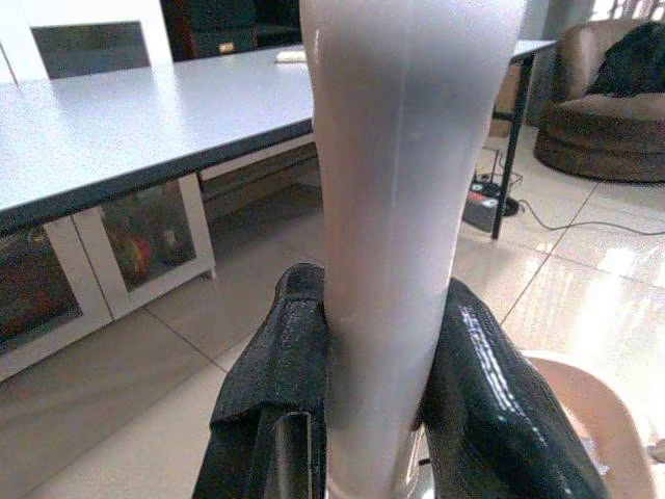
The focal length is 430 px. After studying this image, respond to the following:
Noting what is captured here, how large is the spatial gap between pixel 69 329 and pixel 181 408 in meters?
0.37

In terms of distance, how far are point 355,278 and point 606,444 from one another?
22.18 inches

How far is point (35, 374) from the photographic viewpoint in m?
1.00

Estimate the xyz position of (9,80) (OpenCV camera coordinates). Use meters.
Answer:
(-0.651, -0.339, 0.841)

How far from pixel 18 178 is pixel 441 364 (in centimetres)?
45.3

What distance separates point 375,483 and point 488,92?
7.9 cm

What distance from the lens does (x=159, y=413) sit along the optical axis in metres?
0.91

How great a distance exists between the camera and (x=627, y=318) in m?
1.08

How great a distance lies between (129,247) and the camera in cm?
110.5

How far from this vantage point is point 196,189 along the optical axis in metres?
1.19

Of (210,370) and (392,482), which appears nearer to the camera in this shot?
(392,482)

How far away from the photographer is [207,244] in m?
1.26

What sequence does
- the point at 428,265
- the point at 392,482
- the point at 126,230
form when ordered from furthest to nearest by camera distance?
1. the point at 126,230
2. the point at 392,482
3. the point at 428,265

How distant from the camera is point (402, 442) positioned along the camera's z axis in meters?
0.08

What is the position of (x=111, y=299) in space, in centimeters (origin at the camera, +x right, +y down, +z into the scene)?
(-57.6, 12.9, 108.3)

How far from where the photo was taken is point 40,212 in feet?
1.16

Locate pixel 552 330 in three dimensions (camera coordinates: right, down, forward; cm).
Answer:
(54.4, 20.1, 105.4)

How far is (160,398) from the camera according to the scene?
936mm

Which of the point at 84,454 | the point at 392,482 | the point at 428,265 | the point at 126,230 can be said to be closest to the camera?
the point at 428,265

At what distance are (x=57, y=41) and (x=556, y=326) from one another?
1.33m

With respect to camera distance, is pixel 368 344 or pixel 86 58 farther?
pixel 86 58

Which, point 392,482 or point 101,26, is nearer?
point 392,482

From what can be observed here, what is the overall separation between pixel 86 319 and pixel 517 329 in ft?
3.55
